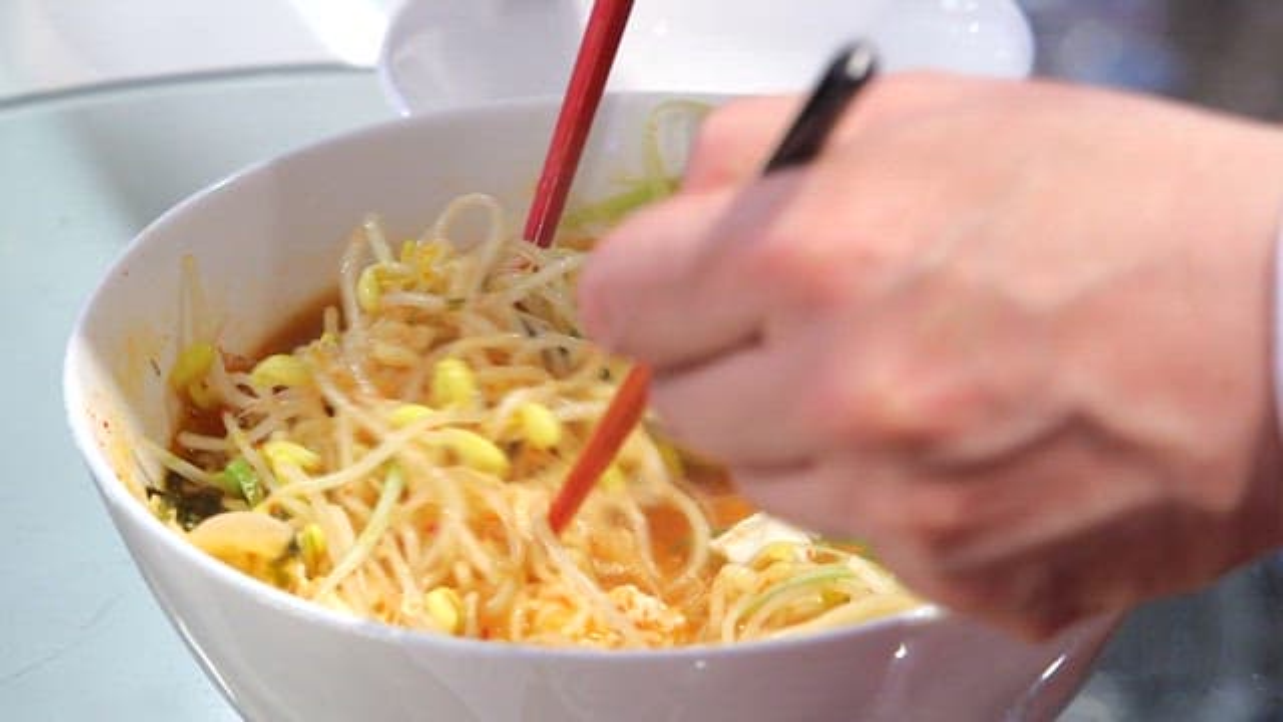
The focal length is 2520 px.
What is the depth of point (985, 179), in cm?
43.2
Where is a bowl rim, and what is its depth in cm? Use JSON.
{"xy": [343, 620], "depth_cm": 49.4}
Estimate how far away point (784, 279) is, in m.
0.43
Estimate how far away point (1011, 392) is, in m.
0.43
